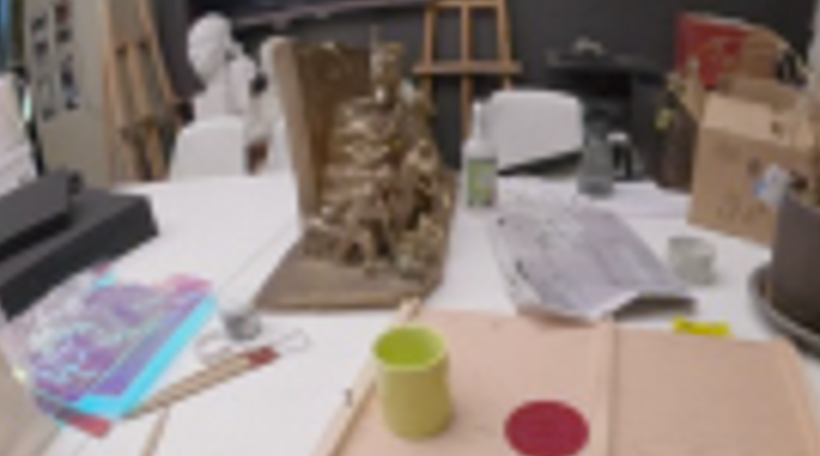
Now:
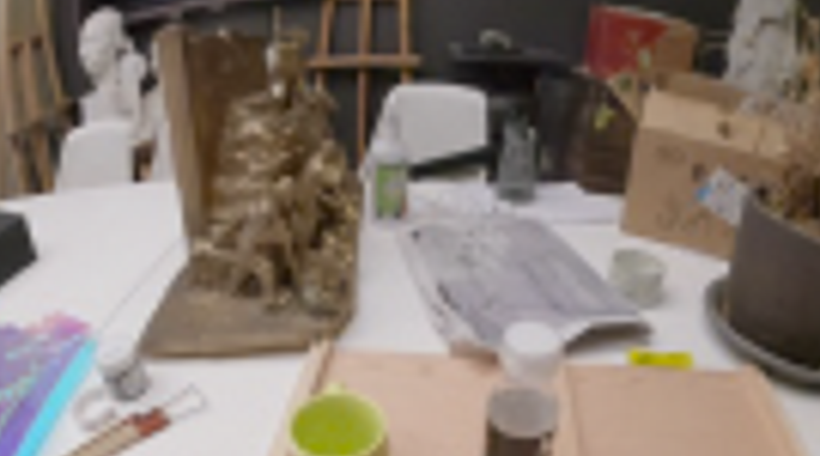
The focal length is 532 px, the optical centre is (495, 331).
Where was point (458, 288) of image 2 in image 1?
[532, 264]
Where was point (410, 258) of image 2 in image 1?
[494, 240]
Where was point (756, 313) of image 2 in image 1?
[791, 291]
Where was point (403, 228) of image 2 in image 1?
[491, 215]
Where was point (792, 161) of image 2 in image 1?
[818, 150]
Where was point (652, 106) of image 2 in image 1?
[713, 107]
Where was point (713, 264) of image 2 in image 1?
[761, 251]
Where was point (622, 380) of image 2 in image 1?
[662, 342]
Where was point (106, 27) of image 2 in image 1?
[214, 32]
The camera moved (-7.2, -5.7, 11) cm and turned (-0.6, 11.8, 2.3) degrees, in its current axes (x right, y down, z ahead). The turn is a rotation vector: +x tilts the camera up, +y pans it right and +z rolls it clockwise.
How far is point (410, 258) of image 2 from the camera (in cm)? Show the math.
In image 1: (494, 240)
Lens distortion: small
Corrected for the turn = (494, 240) rotated by (0.6, -11.8, -2.3) degrees = (379, 234)
Disparity in x = 379 - 410 = -31 px
Pixels from centre = 379 - 495 = -116 px
Depth = (focal length * move right - pixels from centre * move ahead) / disparity = (532 * (-7.2) - (-116) * 11) / (-31) = (-3830.4 - (-1276)) / (-31) = -2554.4 / (-31) = 82.4 cm
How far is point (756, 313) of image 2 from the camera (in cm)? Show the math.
In image 1: (791, 291)
Lens distortion: too large to triangulate
Estimated depth: about 65.7 cm
